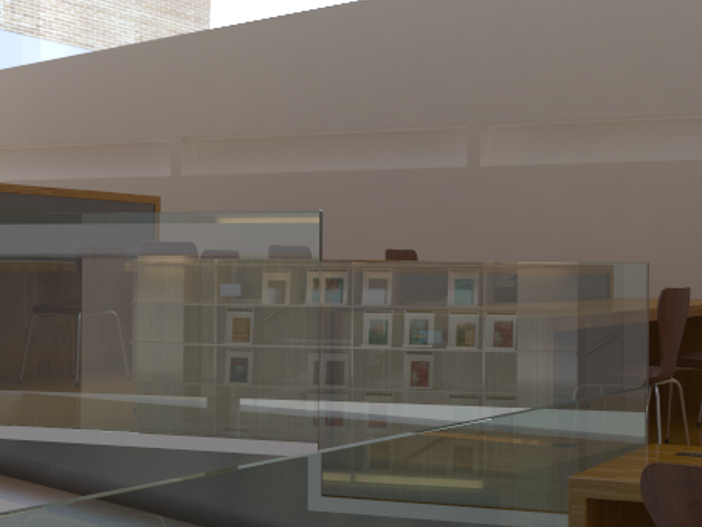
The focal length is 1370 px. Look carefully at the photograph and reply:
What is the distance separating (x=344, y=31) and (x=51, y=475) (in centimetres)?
434

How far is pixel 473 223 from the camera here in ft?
27.4

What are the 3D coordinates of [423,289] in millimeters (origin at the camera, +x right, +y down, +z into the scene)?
(234, 82, 4391)

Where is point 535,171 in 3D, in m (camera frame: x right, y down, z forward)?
(1.10, -0.55, 8.16)

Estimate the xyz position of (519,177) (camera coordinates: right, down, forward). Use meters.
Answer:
(1.01, -0.52, 8.20)

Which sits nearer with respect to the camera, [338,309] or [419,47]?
[338,309]

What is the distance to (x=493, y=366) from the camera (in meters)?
4.29

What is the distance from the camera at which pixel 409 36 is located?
856 cm

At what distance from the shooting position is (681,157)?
26.1ft

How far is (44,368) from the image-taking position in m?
4.98

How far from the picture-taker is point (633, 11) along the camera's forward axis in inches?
310

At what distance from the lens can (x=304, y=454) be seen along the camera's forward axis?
2585 millimetres

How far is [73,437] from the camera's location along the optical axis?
4.92m

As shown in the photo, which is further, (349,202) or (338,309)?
(349,202)

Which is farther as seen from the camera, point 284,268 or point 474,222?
point 474,222

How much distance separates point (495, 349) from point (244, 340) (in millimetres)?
889

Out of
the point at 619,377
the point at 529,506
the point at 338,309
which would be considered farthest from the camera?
the point at 338,309

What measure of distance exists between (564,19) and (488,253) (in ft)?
4.80

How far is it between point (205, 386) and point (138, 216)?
0.64m

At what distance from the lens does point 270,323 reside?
4.61m

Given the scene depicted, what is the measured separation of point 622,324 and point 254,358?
4.13 feet

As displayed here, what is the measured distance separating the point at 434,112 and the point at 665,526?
566cm

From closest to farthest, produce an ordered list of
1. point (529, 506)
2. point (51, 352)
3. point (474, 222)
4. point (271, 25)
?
point (529, 506)
point (51, 352)
point (474, 222)
point (271, 25)
